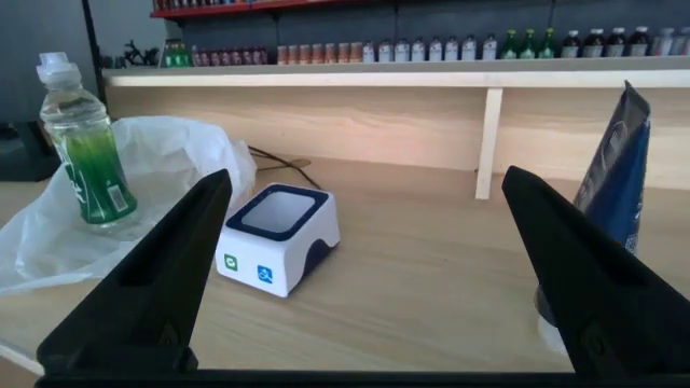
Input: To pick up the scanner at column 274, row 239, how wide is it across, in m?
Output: About 0.140 m
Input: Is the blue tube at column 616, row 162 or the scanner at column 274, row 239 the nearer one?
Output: The blue tube
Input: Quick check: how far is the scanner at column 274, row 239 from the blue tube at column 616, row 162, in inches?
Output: About 11.0 in
